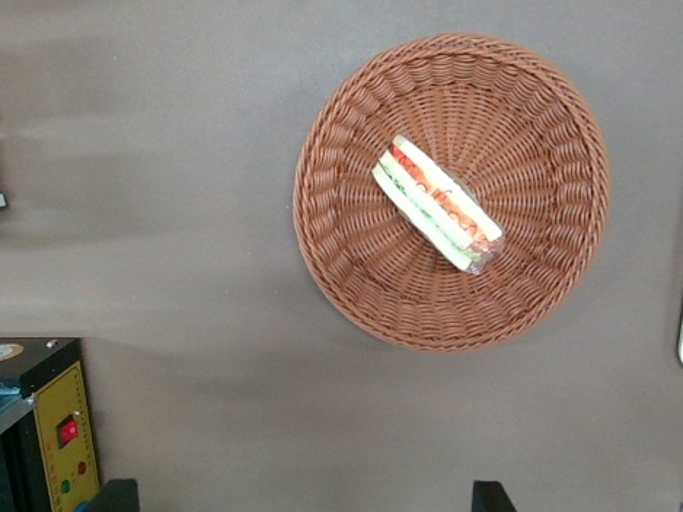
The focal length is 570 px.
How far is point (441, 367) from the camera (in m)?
0.631
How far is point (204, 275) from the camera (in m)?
0.610
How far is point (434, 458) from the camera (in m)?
0.662
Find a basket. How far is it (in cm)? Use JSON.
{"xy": [485, 105], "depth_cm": 54.2}
